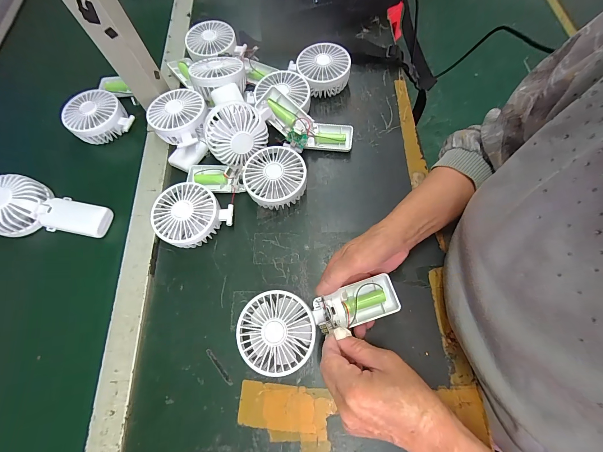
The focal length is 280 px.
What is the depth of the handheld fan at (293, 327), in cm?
31.3
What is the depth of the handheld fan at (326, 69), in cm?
46.4
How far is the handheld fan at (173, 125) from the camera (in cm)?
43.0
